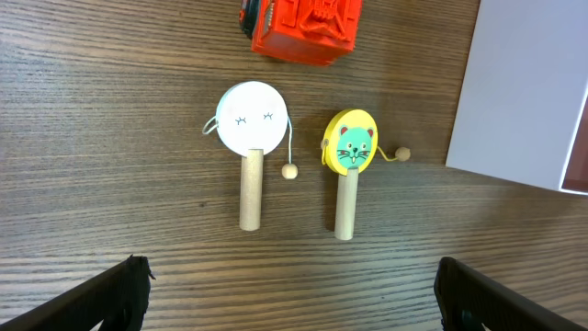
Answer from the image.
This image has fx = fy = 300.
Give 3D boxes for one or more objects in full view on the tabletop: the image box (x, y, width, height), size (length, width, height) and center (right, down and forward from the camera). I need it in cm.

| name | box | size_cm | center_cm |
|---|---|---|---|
| white rattle drum | [203, 81, 94, 150] | [9.6, 5.6, 1.9] | [-2.5, -0.7, 20.9] |
| yellow rattle drum | [322, 109, 88, 131] | [8.8, 6.8, 2.2] | [3.8, 0.5, 22.9] |

